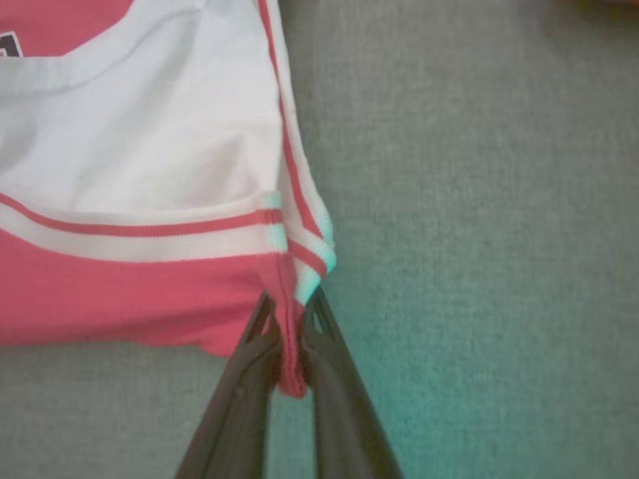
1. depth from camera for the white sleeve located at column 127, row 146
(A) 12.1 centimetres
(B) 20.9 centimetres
(A)
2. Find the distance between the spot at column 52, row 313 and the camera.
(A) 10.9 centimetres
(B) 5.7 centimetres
(A)
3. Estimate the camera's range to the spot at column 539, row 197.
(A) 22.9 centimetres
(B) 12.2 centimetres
(B)
